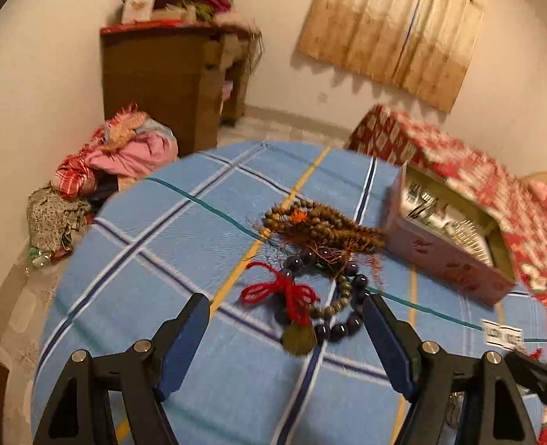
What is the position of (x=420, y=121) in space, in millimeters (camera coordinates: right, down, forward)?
(789, -562, 1065)

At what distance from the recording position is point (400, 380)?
0.061 metres

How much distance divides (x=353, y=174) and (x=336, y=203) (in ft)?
0.292

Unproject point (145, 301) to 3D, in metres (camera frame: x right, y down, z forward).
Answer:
(-0.089, 0.053, 0.144)

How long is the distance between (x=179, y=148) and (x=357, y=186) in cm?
103.8

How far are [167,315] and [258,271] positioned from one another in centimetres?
8.1

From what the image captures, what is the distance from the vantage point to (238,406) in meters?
0.112

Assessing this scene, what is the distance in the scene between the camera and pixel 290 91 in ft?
6.295

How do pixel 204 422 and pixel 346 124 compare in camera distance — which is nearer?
pixel 204 422

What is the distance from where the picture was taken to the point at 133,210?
0.199 m

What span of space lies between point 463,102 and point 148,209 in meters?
2.633

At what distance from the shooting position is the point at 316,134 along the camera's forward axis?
207.1 centimetres

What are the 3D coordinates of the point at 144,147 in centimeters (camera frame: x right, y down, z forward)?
(-54.8, -32.0, 89.5)

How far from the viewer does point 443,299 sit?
0.671ft

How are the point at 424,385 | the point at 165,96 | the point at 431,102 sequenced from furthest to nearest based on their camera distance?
the point at 431,102, the point at 165,96, the point at 424,385

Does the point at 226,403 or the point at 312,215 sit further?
the point at 312,215

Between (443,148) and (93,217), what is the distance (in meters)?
1.460

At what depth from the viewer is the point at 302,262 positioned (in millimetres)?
200

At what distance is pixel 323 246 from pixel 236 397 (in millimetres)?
142

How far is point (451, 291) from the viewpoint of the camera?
0.703ft

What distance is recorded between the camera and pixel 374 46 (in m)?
1.469

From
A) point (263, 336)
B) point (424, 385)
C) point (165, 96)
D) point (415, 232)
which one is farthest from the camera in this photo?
point (165, 96)

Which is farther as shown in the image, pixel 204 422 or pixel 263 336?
pixel 263 336
